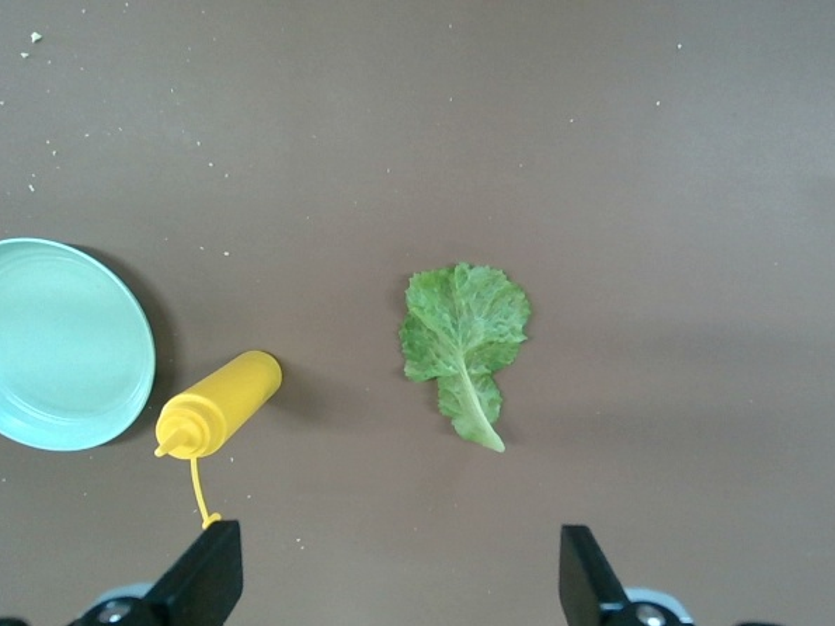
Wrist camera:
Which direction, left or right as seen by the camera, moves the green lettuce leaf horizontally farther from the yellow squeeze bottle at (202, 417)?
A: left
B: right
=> B
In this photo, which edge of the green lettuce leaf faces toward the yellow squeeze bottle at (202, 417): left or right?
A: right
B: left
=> B
